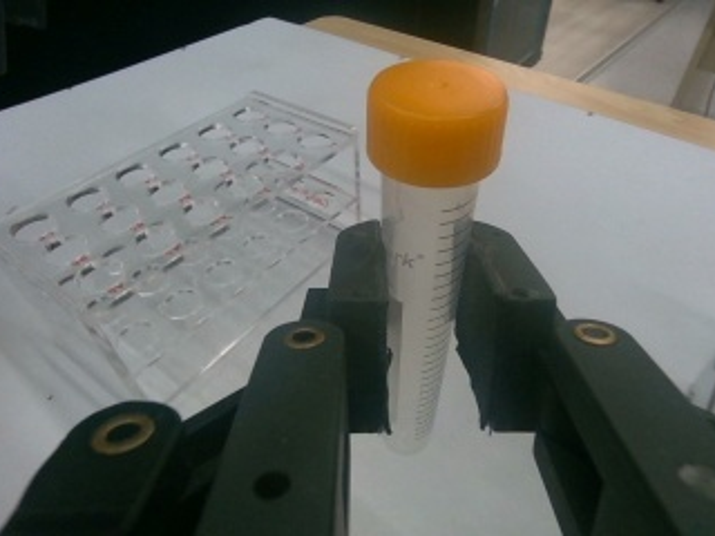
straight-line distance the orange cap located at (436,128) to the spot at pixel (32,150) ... 17 inches
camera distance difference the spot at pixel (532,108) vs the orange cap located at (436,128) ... 14 inches
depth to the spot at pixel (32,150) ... 15 inches
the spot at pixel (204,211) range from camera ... 8 inches
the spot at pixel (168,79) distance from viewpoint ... 19 inches
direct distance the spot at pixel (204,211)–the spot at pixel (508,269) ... 6 inches
